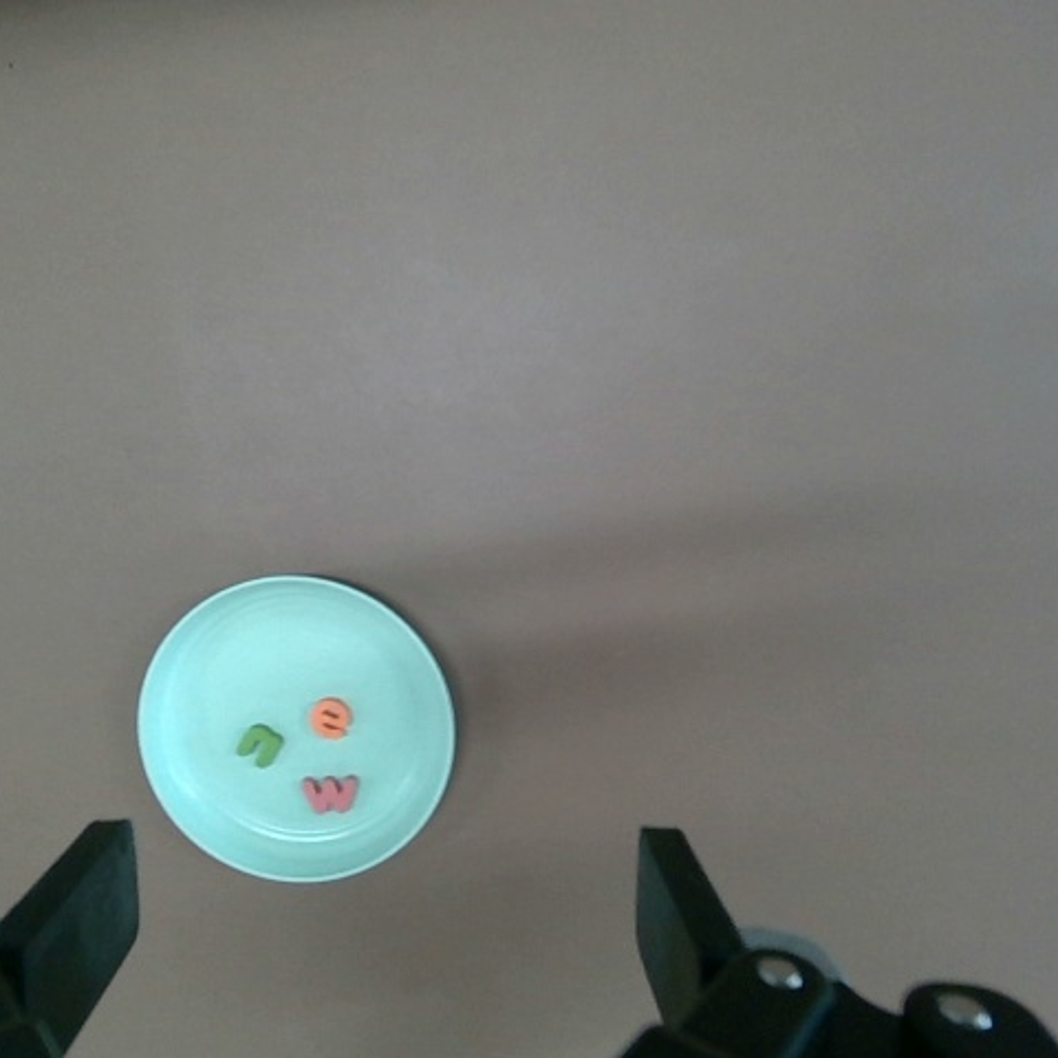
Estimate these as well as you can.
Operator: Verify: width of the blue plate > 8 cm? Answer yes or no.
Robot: yes
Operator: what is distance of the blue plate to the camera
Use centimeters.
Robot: 55.5 cm
